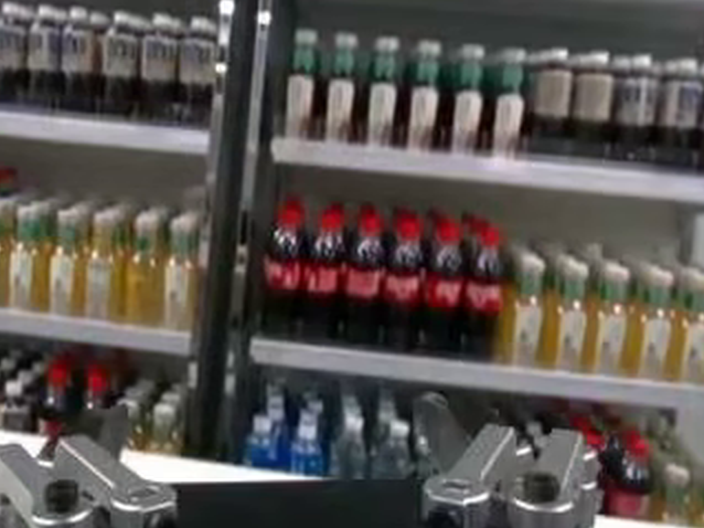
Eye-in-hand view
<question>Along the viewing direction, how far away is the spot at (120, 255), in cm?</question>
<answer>130</answer>
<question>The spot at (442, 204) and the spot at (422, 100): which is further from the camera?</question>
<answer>spot at (442, 204)</answer>
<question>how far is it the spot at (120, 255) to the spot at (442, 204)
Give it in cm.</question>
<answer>68</answer>
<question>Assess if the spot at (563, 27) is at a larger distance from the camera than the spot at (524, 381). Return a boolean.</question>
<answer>True</answer>
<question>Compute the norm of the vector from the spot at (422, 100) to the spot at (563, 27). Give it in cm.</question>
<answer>44</answer>
